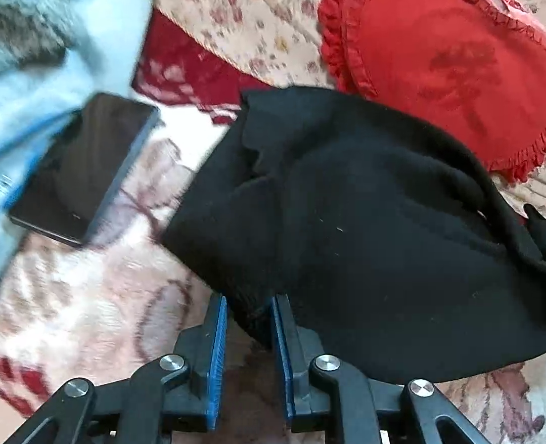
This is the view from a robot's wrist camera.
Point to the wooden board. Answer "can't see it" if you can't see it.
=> can't see it
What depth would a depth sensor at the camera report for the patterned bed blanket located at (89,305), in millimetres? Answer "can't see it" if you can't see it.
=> approximately 159 mm
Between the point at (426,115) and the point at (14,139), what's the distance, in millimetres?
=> approximately 458 mm
